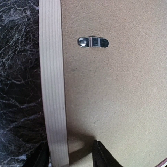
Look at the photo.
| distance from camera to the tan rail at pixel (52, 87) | 7.7 centimeters |
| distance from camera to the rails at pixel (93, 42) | 8.6 centimeters |
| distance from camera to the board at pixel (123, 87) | 9.6 centimeters |
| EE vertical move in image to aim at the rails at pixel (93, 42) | up |
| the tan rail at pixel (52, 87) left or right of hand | left |
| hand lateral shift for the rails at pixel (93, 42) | right 1.7 centimeters |
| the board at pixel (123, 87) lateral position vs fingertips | right 4.5 centimeters |
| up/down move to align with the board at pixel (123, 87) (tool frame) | up 4.5 centimeters |
